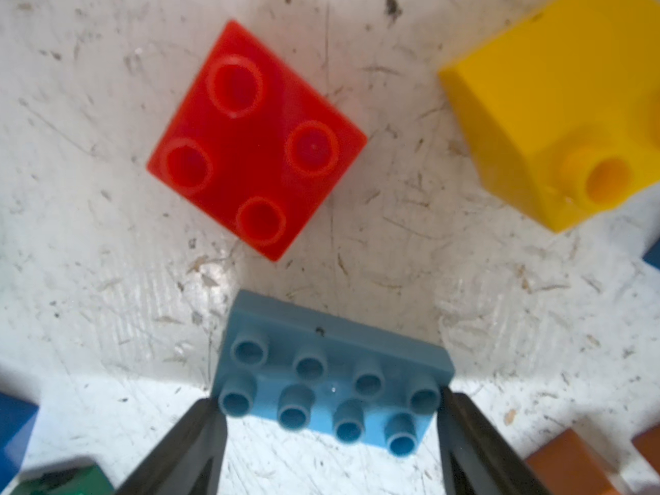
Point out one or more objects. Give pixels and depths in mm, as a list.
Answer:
- light blue oblong brick (333, 379): 94 mm
- red square brick (257, 139): 64 mm
- tipped yellow brick (586, 100): 57 mm

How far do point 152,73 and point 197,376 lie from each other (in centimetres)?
8.2

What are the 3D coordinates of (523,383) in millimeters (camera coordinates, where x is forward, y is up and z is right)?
(115, -41, 63)

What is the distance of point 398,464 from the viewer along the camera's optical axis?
0.410 feet

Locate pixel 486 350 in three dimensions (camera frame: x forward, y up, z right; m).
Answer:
(0.110, -0.029, 0.049)

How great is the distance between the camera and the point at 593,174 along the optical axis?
0.199ft

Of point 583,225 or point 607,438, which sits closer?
point 583,225

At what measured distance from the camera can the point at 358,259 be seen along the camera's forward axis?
9.8 centimetres

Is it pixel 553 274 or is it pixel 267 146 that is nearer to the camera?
pixel 267 146

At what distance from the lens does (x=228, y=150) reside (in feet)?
0.210

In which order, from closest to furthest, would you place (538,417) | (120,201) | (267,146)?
(267,146)
(120,201)
(538,417)

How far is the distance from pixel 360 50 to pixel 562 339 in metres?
0.100

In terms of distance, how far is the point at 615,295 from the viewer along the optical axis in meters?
0.104

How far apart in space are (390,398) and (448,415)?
0.054 feet

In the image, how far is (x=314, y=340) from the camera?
0.090m

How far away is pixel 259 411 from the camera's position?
0.321 ft

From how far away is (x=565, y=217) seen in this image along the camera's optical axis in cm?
6.3

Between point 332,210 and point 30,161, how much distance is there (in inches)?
3.06
